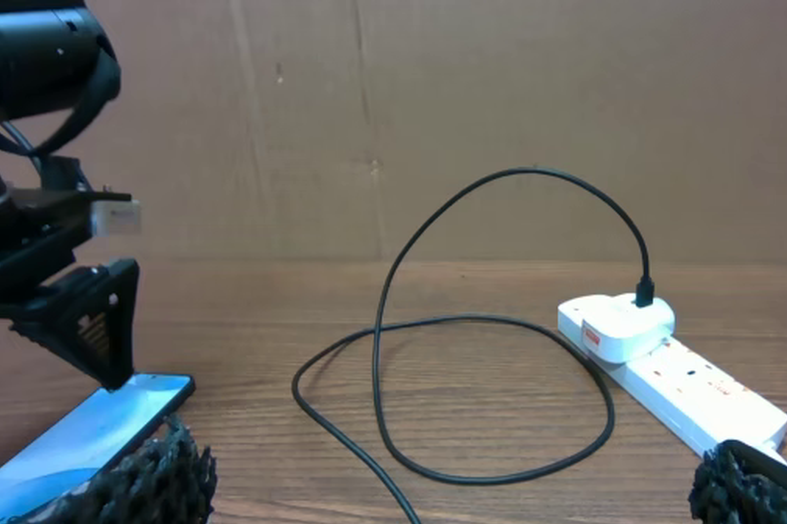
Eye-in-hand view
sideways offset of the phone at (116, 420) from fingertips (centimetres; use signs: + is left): 26.4
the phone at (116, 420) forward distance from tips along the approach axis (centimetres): 22.4
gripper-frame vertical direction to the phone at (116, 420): down
